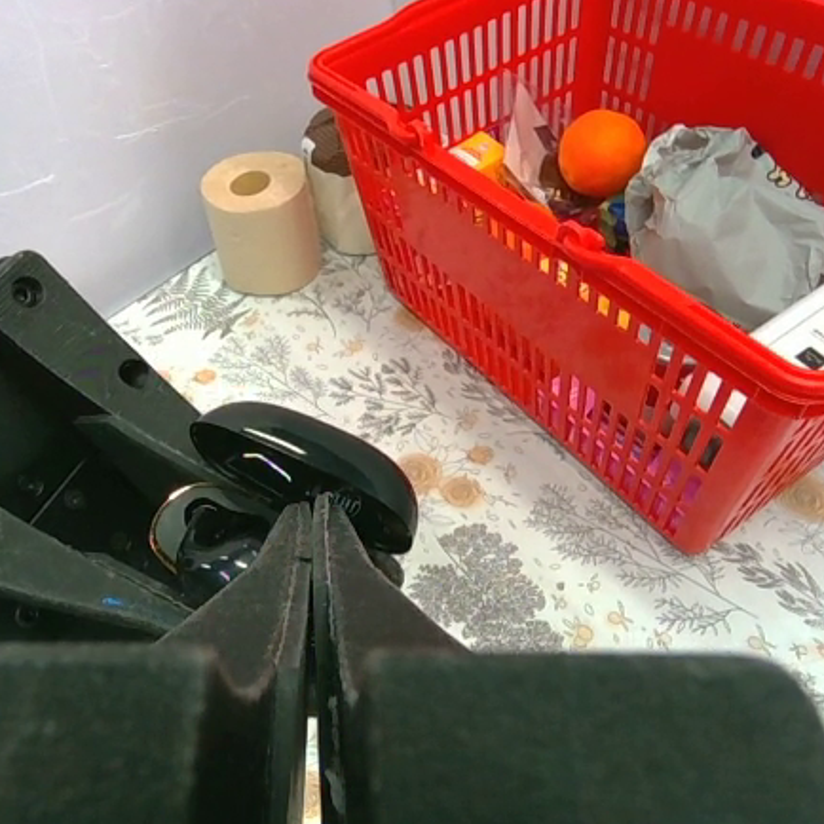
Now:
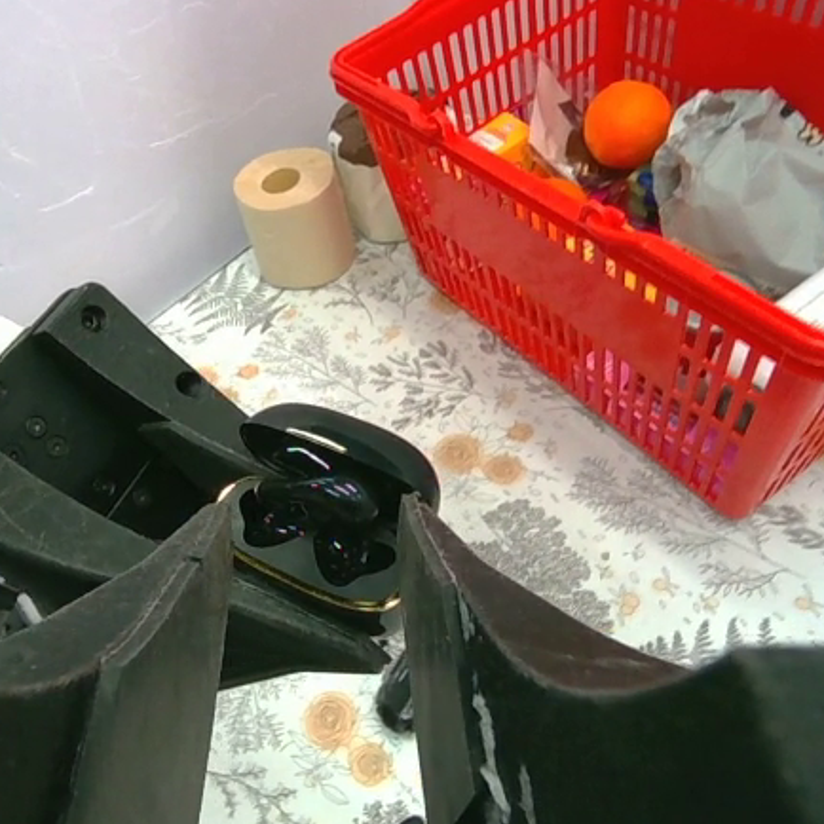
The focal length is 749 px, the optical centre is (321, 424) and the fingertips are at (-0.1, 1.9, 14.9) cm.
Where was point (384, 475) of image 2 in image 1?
[351, 487]
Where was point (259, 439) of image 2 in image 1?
[211, 441]
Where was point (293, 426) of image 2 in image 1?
[250, 427]
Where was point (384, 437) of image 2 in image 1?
[352, 444]
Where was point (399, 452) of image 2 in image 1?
[369, 462]
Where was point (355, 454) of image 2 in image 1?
[318, 463]
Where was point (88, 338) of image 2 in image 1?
[19, 315]
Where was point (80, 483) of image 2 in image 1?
[2, 480]
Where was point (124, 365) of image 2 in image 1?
[60, 348]
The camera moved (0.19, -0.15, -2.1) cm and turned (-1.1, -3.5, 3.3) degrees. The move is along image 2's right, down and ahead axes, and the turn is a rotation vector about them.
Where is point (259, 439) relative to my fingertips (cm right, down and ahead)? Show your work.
Match in image 1: (211, 441)
Lens distortion: small
Corrected for the turn = (211, 441) rotated by (1.1, 3.5, -3.3) degrees = (258, 431)
Parallax in y = 431 - 439 = -8 px, too small to triangulate
Depth by eye ≈ 18.5 cm
Right of the camera = (x - centre x) × depth / focal length = (259 - 321) × 18.5 / 749 = -1.5 cm
Down from the camera = (y - centre y) × depth / focal length = (439 - 424) × 18.5 / 749 = 0.4 cm
From the fingertips = (right, down, depth) - fingertips = (-1.5, 0.4, 18.5) - (-0.1, 1.9, 14.9) = (-1.4, -1.5, 3.6) cm
Between the fingers? no
